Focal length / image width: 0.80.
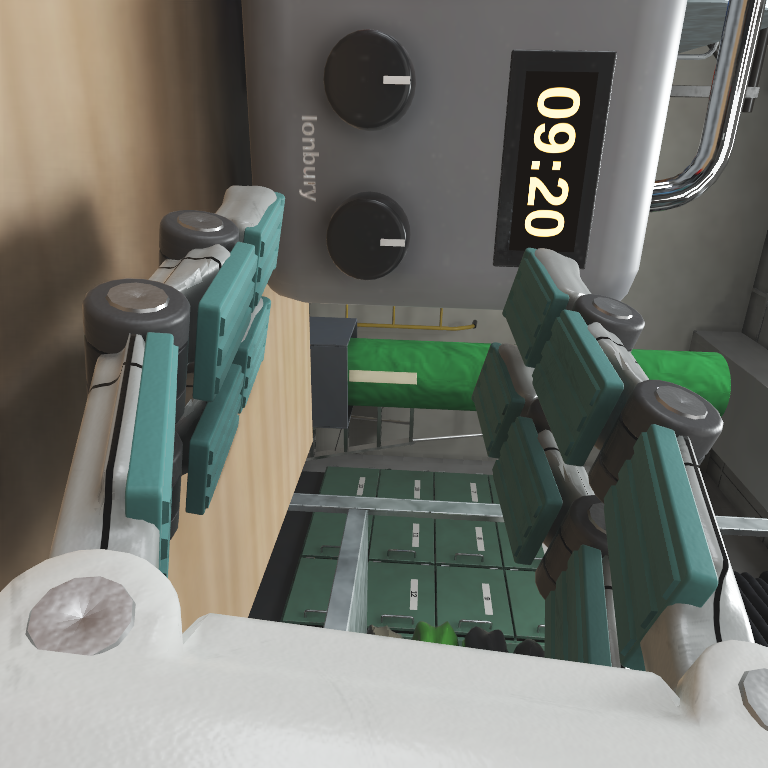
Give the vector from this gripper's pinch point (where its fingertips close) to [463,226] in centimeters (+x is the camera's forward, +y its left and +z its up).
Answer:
(6.2, -2.6, 4.3)

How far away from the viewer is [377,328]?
4104 mm

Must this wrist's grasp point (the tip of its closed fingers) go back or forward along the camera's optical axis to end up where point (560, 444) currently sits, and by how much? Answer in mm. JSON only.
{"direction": "back", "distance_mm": 33}

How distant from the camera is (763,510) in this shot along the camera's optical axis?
3.617m

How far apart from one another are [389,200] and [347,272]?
0.089 ft

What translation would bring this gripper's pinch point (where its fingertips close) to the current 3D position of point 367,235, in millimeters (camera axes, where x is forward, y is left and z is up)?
(50, 6, 37)

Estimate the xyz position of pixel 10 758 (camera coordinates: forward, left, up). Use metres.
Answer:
(0.039, 0.023, -0.023)

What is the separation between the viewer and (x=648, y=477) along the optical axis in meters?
0.089

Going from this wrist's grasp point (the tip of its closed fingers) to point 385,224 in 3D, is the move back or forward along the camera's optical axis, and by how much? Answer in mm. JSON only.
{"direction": "forward", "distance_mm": 48}

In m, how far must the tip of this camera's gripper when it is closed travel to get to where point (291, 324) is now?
0.218

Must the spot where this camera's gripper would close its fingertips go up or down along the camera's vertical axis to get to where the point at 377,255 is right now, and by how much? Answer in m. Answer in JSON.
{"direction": "up", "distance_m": 0.031}

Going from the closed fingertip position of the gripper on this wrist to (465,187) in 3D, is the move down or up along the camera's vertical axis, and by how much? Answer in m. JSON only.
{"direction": "up", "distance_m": 0.055}

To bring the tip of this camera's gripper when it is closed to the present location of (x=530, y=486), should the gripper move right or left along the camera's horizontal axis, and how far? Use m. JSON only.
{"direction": "right", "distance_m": 0.029}

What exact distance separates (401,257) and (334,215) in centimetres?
2.5

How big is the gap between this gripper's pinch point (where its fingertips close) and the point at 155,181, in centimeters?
8.1

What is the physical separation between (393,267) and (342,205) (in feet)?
0.084

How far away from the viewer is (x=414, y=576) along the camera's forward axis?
8.675ft

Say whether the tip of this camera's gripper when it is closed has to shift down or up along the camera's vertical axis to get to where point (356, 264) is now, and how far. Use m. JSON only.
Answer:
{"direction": "up", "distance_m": 0.029}

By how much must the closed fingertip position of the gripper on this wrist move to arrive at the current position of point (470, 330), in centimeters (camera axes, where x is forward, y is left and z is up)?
(391.8, -56.9, 34.2)

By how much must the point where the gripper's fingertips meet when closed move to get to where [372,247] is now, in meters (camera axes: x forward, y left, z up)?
(0.051, 0.005, 0.034)
